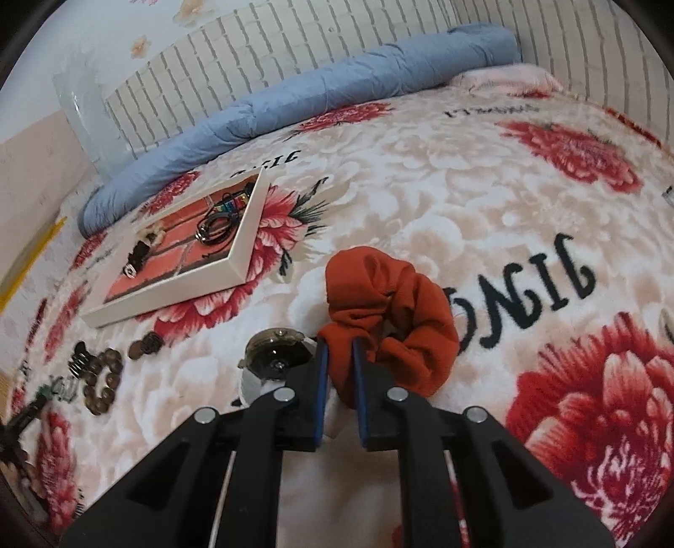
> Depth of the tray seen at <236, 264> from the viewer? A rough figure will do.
23 centimetres
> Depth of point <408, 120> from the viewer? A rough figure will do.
44 centimetres
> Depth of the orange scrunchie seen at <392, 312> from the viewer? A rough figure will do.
12 centimetres
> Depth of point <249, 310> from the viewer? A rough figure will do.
22 centimetres
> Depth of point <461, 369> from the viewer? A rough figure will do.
13 centimetres
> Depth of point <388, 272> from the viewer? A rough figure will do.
13 centimetres
